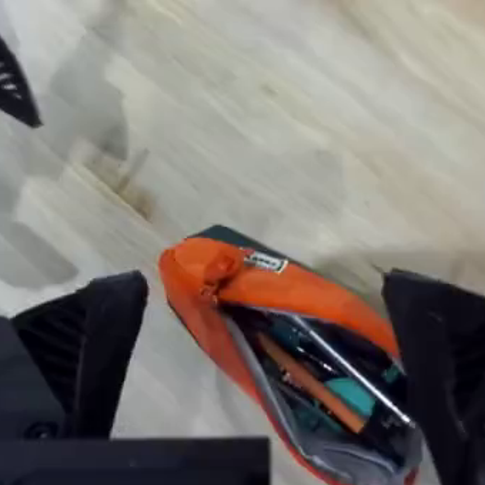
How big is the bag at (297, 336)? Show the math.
True size ≈ 22.7 cm
Edge pixels: (207, 230), (415, 477)
Apparent size = √((415 - 207)² + (477 - 230)²) = 323 px
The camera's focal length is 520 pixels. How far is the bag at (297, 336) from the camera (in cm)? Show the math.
Distance = focal length × true size / apparent size = 520 × 22.7 / 323 = 36.5 cm
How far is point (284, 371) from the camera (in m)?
0.37
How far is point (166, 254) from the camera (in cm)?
37.0
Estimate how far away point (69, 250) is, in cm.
43.5
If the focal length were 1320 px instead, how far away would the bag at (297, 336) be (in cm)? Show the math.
Distance = focal length × true size / apparent size = 1320 × 22.7 / 323 = 92.8 cm
